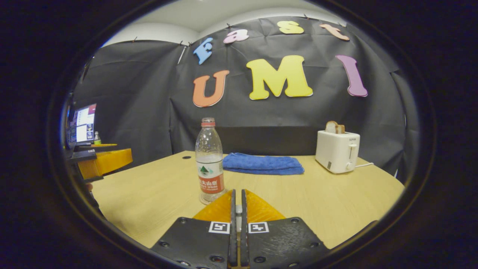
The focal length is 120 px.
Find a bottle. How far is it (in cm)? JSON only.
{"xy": [208, 145], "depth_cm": 24.4}
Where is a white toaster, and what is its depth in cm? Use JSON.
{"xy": [337, 145], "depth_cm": 31.2}
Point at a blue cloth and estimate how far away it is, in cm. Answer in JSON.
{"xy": [239, 163], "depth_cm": 50.4}
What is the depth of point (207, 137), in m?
0.25
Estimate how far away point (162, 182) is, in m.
0.34
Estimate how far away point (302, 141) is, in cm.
57.5
